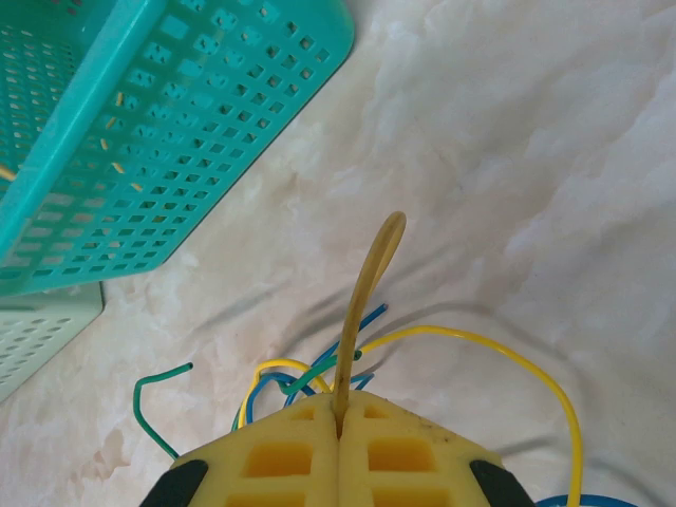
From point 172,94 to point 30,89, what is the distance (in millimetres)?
242

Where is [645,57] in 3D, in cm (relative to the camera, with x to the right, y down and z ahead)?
(9.8, -6.4, 13.2)

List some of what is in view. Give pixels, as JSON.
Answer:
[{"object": "thin yellow cable", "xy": [364, 290]}]

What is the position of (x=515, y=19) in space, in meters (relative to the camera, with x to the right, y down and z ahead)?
(0.068, -0.091, 0.158)

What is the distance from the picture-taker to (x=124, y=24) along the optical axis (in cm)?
11.3

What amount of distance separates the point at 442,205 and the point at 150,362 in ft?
0.68

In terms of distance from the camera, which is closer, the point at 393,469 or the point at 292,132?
the point at 393,469

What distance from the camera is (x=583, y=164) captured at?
0.451 ft

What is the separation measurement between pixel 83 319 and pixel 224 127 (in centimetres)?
20.5

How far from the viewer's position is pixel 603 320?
128 millimetres

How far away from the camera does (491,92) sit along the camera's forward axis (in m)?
0.16

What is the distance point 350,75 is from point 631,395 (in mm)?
172

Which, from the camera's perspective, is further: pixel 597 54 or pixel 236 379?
pixel 236 379

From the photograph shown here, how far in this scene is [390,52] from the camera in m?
0.19

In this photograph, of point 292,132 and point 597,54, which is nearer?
point 597,54

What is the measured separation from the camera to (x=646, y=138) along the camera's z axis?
128mm

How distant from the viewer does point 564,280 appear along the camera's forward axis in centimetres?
13.6

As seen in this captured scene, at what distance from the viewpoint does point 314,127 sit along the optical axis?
21.0 cm
